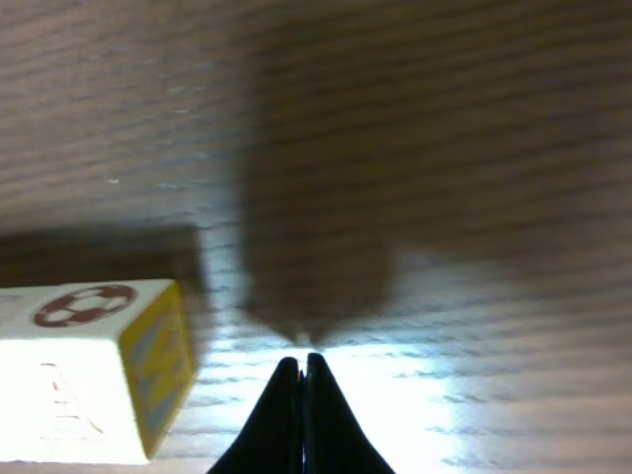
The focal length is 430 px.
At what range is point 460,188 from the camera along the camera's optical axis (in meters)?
0.093

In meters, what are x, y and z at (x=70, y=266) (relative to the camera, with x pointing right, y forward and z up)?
(-0.062, 0.105, -0.008)

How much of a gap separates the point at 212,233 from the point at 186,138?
2.2 centimetres

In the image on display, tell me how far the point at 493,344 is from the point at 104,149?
0.331 ft

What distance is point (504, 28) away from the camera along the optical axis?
0.276 ft

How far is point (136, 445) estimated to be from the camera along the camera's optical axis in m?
0.080

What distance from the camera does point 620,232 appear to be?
0.303 ft

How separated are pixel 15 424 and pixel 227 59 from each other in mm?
85

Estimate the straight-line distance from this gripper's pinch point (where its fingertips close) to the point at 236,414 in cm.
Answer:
2.7

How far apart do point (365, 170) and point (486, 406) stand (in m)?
0.065

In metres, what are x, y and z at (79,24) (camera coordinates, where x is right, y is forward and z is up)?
(-0.052, 0.090, 0.046)

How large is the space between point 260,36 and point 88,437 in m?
0.087

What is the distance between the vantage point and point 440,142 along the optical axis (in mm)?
91

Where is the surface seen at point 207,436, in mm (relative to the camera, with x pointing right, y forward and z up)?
(-30, 115, -55)

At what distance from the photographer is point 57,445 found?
0.267 ft

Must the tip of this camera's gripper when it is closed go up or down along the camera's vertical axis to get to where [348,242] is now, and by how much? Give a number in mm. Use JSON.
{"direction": "up", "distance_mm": 33}

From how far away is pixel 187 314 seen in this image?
10.6 centimetres

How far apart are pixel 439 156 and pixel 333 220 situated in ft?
0.086

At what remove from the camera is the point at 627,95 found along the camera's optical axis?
86mm

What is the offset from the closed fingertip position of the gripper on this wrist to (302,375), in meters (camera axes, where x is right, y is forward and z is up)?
(0.002, -0.008, 0.006)

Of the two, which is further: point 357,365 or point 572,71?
point 357,365

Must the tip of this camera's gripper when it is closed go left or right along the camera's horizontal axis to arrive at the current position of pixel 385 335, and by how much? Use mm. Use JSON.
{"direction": "right", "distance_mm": 22}

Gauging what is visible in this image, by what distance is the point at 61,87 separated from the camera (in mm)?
93
